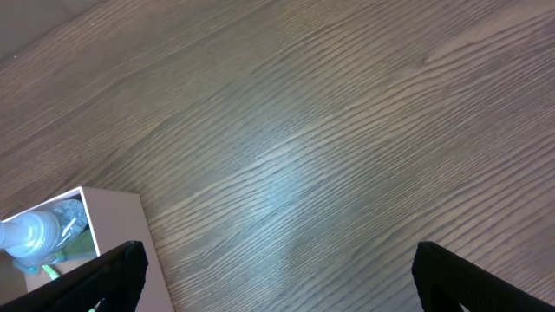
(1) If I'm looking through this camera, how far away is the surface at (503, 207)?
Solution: approx. 34 cm
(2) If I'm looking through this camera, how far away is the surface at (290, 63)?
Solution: approx. 41 cm
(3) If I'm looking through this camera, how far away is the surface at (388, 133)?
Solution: approx. 37 cm
